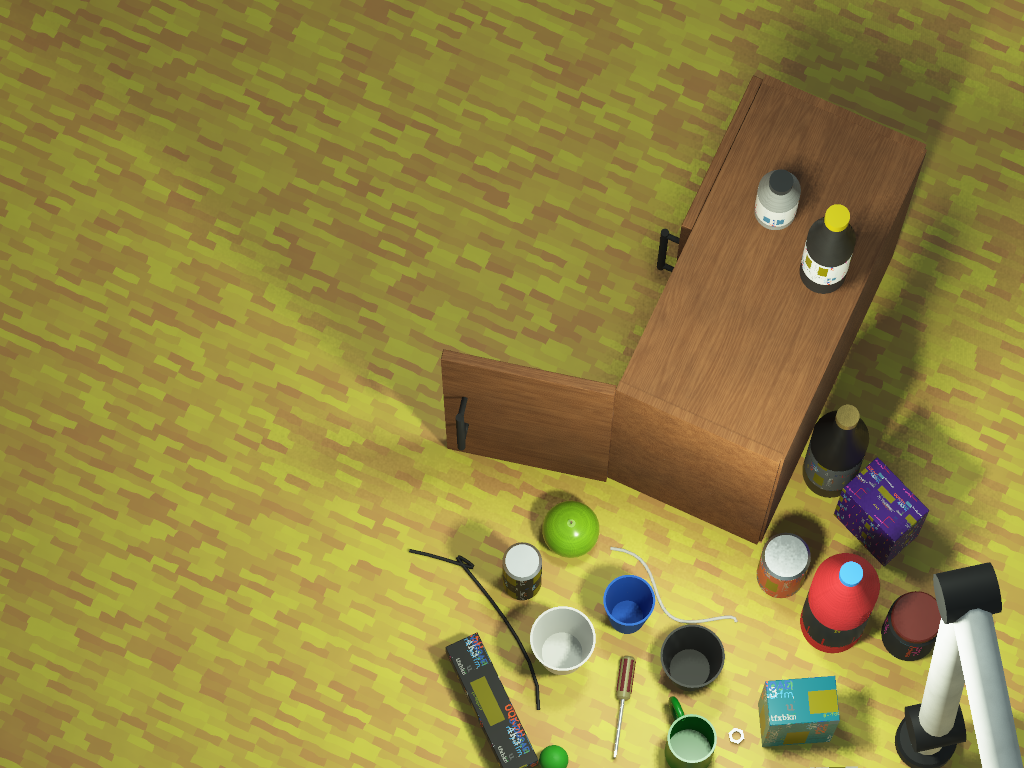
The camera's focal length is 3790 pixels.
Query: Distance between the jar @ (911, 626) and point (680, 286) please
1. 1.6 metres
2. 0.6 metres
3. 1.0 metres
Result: 2
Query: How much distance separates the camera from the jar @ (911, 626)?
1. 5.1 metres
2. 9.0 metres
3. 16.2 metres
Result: 1
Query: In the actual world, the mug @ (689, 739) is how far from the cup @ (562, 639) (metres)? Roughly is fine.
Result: 0.2 metres.
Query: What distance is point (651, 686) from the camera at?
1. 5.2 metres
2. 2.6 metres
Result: 1
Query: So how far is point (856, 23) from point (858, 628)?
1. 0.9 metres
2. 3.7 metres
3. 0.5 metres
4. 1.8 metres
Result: 1
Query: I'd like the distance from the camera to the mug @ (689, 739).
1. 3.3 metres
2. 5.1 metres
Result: 2
